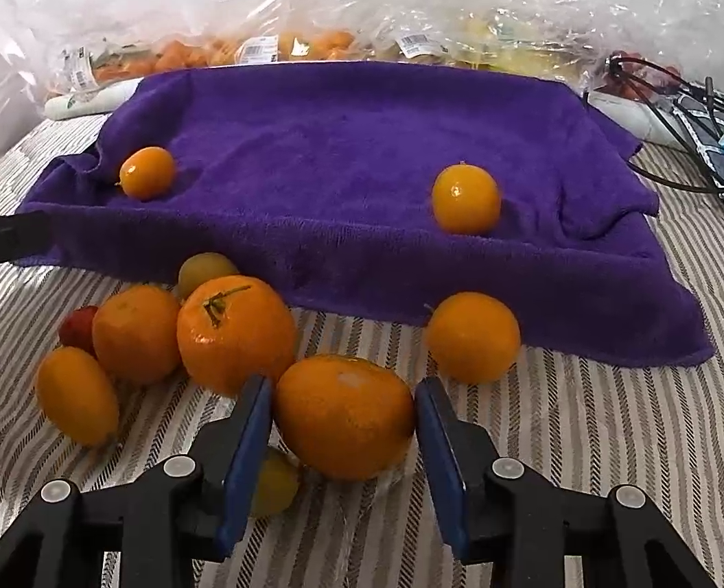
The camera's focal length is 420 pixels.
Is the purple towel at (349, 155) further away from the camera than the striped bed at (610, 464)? Yep
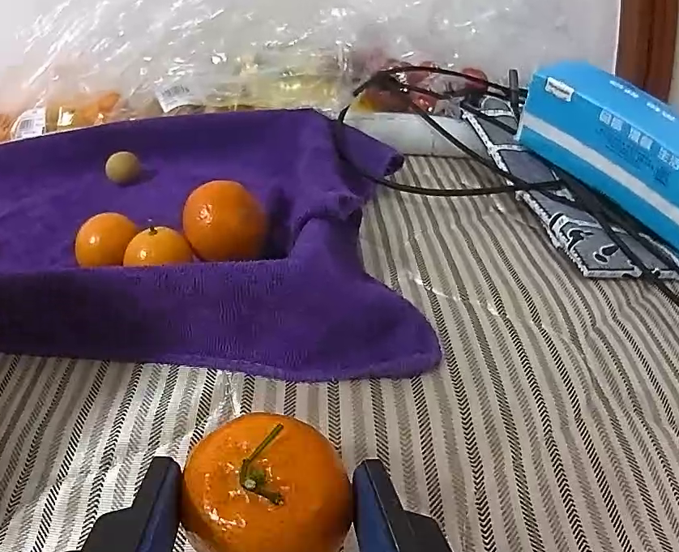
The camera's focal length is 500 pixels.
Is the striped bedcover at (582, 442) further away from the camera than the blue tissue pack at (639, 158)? Nope
